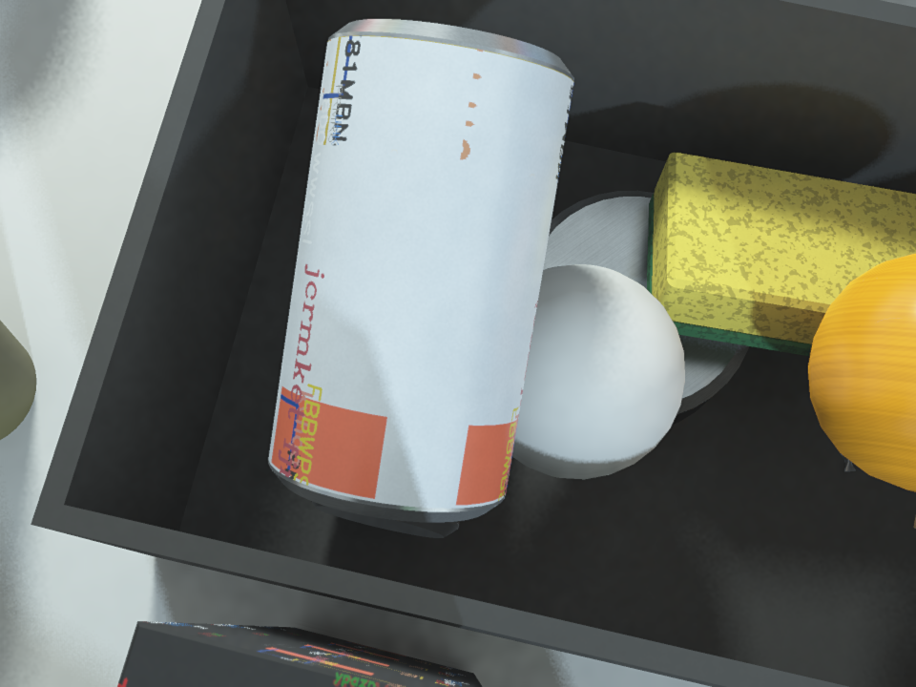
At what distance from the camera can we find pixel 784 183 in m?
0.36

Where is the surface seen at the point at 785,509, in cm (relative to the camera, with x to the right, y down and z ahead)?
(12.0, 6.1, 39.4)

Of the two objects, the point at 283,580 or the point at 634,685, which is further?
the point at 634,685

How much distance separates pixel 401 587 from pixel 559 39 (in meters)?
0.19

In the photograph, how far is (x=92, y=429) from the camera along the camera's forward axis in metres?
0.28

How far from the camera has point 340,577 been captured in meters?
0.27

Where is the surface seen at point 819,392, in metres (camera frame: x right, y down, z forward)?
(0.102, 0.014, 0.303)

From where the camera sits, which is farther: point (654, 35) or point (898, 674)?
point (898, 674)

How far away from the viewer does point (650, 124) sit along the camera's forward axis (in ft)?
1.32

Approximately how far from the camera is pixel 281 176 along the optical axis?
426mm

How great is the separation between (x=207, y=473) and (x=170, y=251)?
110 mm

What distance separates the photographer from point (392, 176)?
25.9 cm

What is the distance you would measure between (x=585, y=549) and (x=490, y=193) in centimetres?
17.3

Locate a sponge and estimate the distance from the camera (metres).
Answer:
(764,248), 0.345 metres

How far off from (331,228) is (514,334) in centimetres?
5.4

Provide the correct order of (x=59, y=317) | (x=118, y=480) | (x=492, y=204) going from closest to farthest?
(x=492, y=204), (x=118, y=480), (x=59, y=317)

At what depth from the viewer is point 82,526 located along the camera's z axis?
274 millimetres

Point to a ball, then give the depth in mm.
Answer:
[596, 375], 303 mm

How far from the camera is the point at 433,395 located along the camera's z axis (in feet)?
0.87
